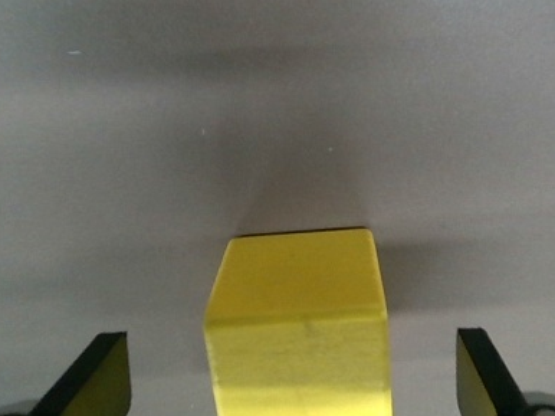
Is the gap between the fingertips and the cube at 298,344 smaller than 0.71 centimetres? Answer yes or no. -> No
